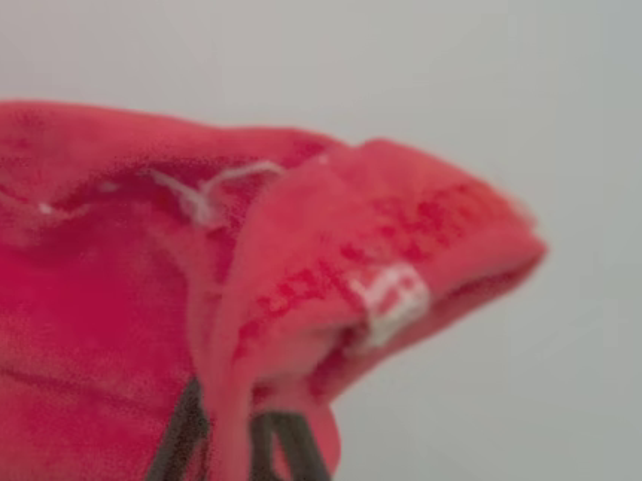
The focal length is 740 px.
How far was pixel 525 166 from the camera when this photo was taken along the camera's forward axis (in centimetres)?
28.6

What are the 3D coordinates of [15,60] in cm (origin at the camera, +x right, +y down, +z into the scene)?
(-12.3, -7.3, 28.7)

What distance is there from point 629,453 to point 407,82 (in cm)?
21.0

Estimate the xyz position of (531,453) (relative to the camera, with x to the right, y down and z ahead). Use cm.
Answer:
(10.0, 10.3, 36.6)

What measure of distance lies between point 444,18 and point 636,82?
0.069 m

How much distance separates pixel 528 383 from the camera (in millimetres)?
345

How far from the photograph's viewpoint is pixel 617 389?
0.340 meters

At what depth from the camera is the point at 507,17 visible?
258 millimetres

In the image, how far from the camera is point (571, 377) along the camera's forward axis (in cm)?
34.0

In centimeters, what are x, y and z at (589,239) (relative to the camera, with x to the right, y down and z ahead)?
(10.3, 0.0, 30.2)

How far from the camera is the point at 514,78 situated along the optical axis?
0.882ft

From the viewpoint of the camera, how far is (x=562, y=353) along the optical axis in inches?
13.12

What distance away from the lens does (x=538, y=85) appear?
270 millimetres

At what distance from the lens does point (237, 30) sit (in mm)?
272
